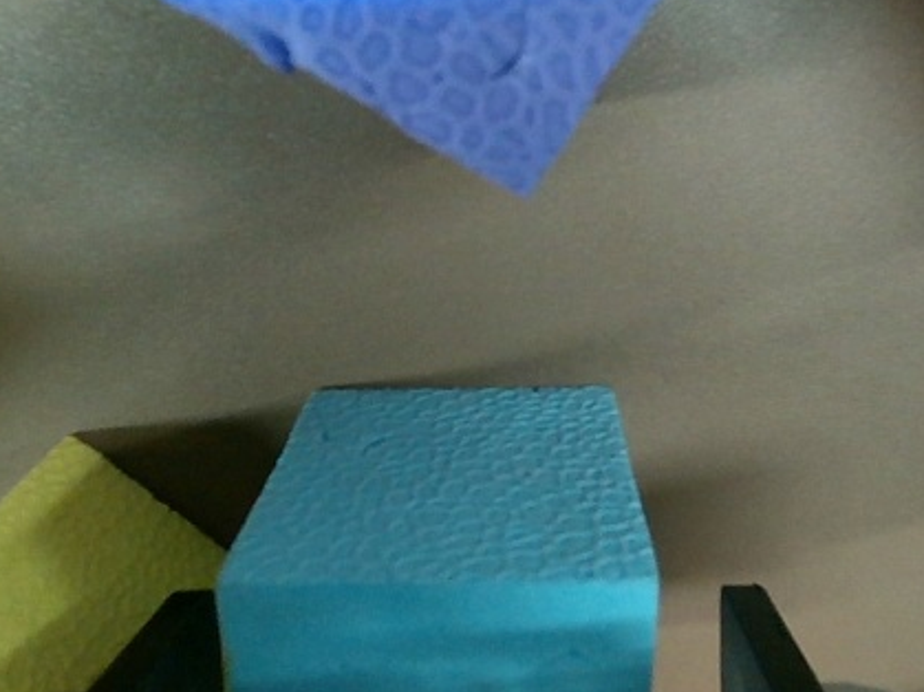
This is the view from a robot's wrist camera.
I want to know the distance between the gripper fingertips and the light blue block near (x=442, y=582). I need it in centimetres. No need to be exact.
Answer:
The light blue block near (x=442, y=582) is located 6 centimetres from the end effector's fingertips.
